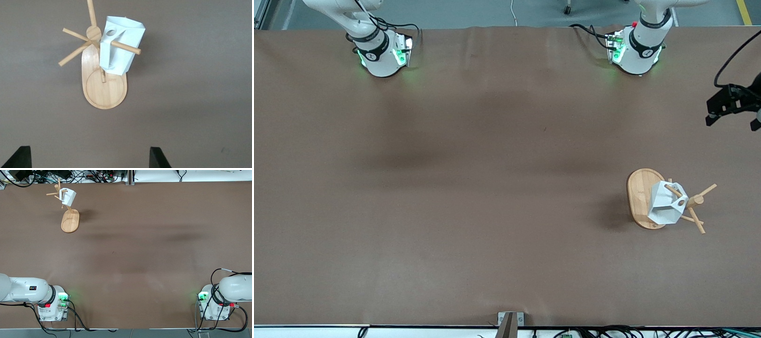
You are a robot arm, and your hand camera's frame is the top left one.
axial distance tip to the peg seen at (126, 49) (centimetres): 19.7
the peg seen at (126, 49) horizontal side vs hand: right
